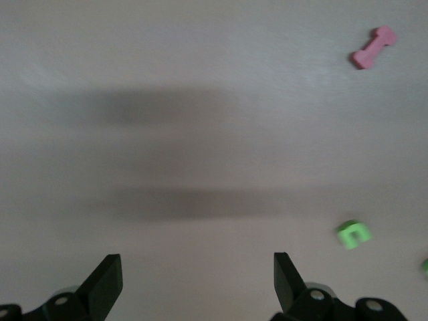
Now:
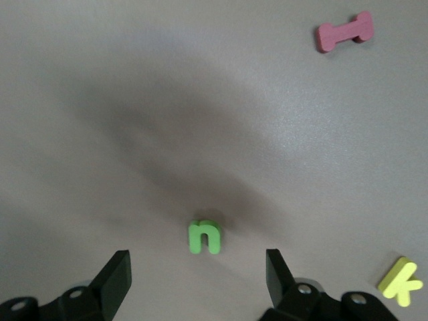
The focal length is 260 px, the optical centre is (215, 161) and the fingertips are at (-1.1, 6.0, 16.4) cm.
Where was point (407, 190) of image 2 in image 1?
out of view
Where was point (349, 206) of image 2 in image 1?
out of view
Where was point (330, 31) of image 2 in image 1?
[362, 54]
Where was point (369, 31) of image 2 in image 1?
[393, 39]
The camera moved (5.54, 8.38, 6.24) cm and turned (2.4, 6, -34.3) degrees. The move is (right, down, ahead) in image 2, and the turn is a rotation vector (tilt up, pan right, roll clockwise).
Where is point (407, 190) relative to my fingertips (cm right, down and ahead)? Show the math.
Match in image 1: out of view, so can't triangulate
Depth by eye ≈ 18.3 cm
Right of the camera ≈ 13.7 cm
Down from the camera ≈ 2.0 cm
Offset = (right, down, depth) - fingertips = (13.7, 2.0, 18.3) - (-1.1, 6.0, 16.4) = (14.8, -4.0, 1.9) cm
Would the fingertips close on that exact spot? no
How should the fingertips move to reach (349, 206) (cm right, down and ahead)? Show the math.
Match in image 1: out of view, so can't triangulate
Depth by eye ≈ 18.7 cm
Right of the camera = (x - centre x) × depth / focal length = (349 - 215) × 18.7 / 260 = 9.6 cm
Down from the camera = (y - centre y) × depth / focal length = (206 - 161) × 18.7 / 260 = 3.2 cm
Offset = (right, down, depth) - fingertips = (9.6, 3.2, 18.7) - (-1.1, 6.0, 16.4) = (10.7, -2.8, 2.3) cm
Would the fingertips close on that exact spot? no
